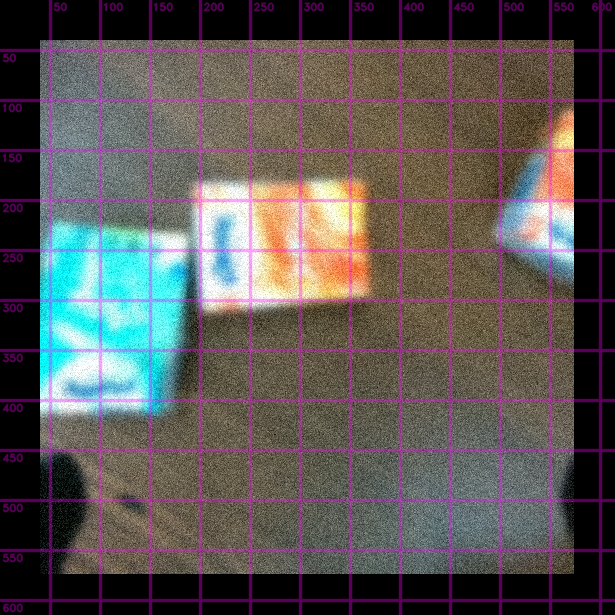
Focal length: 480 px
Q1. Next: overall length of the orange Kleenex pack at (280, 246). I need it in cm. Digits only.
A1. 7.0

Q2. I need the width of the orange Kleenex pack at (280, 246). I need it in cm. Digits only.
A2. 5.0

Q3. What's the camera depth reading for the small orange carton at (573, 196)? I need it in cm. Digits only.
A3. 23.5

